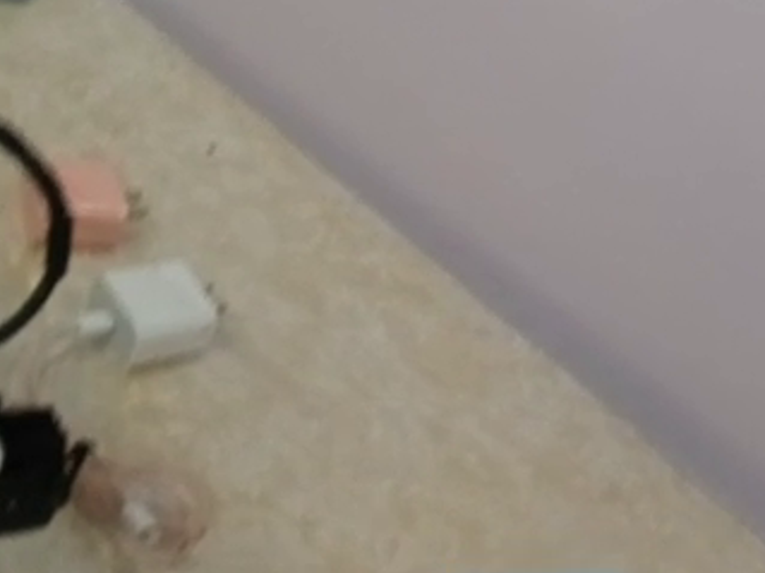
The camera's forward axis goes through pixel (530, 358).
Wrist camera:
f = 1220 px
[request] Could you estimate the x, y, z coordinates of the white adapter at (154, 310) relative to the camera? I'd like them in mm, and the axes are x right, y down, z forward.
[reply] -161, -20, 514
